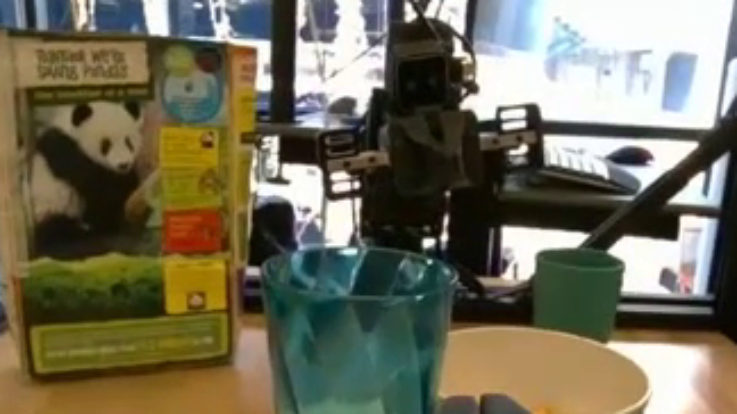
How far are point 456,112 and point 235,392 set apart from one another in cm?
28.1

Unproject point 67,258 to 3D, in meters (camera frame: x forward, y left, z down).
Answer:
(0.571, 0.230, 0.040)

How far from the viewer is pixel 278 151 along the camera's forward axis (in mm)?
1342

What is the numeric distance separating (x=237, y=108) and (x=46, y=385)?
0.871 feet

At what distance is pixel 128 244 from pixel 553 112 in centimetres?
325.3

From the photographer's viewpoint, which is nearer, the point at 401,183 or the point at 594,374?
the point at 594,374

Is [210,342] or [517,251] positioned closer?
[210,342]

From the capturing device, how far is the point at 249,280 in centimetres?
80.8

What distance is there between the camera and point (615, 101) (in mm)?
3581

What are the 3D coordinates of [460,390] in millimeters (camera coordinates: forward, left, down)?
(513, -66, 131)

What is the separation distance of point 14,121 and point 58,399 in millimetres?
206

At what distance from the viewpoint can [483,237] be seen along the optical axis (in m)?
1.15

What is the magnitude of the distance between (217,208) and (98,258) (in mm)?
99

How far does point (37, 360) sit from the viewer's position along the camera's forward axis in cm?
57.4

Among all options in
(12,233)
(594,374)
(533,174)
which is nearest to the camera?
(594,374)

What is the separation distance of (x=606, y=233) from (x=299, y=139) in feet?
2.19

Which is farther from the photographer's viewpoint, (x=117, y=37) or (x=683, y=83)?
(x=683, y=83)

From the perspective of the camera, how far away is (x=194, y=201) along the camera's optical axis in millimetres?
600

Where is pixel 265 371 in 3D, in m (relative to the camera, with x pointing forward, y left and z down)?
(0.619, 0.088, 0.141)

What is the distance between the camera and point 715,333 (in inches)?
29.97

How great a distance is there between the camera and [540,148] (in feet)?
2.04

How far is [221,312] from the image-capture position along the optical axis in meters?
0.62

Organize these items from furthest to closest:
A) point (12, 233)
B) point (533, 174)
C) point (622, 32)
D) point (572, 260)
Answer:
1. point (622, 32)
2. point (533, 174)
3. point (572, 260)
4. point (12, 233)
